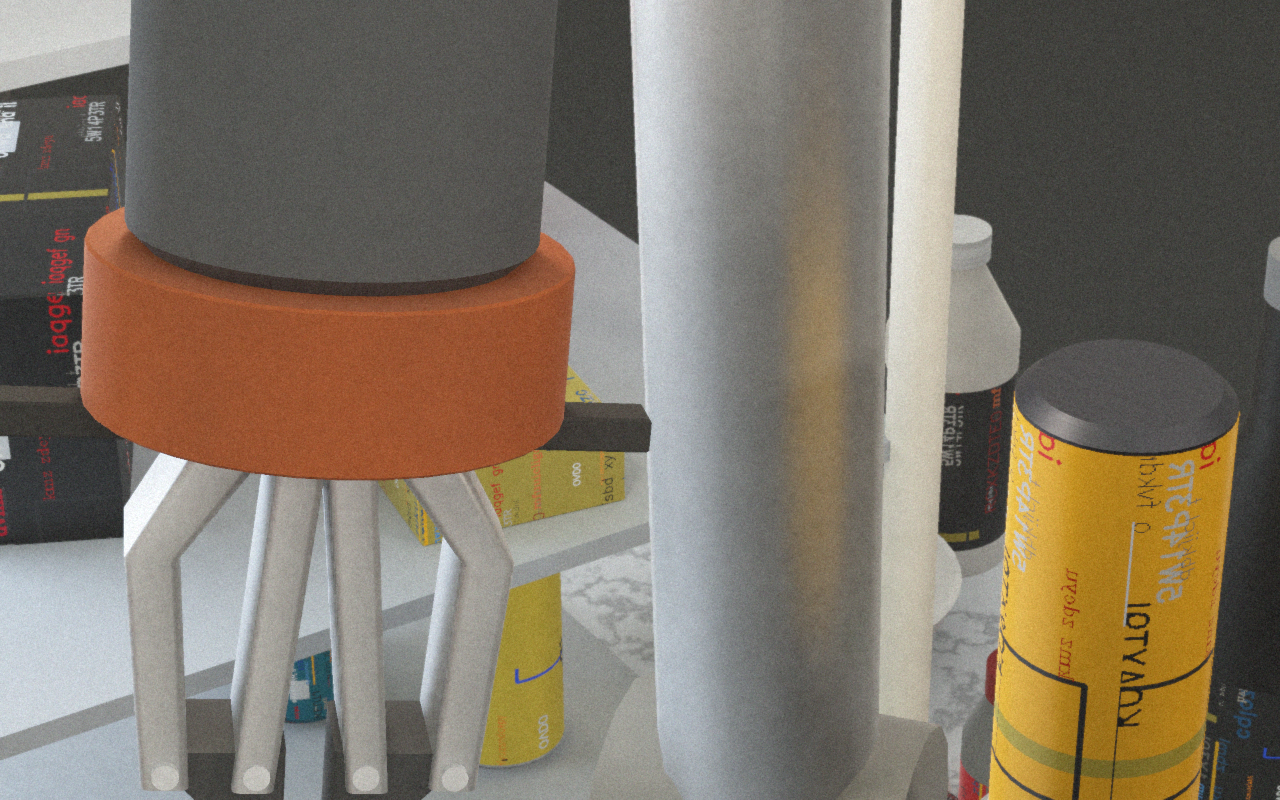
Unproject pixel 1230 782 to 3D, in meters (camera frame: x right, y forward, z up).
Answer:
(0.208, 1.002, -0.135)

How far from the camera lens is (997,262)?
10.955 feet

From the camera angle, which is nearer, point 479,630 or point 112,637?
point 479,630

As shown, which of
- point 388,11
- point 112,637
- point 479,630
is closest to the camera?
point 388,11

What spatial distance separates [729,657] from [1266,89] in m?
3.16

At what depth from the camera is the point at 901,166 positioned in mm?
949

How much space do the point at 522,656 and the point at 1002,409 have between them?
0.27 metres

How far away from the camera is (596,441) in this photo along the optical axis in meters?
0.48

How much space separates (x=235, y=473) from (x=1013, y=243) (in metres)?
2.98

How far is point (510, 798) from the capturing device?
3.826ft

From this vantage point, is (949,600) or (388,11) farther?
(949,600)

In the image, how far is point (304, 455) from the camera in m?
0.43

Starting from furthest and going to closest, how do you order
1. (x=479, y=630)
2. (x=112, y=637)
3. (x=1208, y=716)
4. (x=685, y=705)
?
(x=1208, y=716), (x=112, y=637), (x=685, y=705), (x=479, y=630)

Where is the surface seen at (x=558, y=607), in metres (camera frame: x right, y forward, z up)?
(-0.033, 1.164, -0.085)

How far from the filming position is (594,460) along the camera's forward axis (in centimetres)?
95.2

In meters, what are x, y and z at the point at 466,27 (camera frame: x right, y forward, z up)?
(-0.026, 0.425, 0.056)

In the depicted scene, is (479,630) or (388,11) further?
(479,630)

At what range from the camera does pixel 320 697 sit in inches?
47.34

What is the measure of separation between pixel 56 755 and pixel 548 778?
0.21 meters

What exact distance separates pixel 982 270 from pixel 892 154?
2359mm

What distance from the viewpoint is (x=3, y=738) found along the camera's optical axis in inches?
33.39

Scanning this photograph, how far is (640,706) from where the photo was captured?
839 mm

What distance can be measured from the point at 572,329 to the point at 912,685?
185 mm
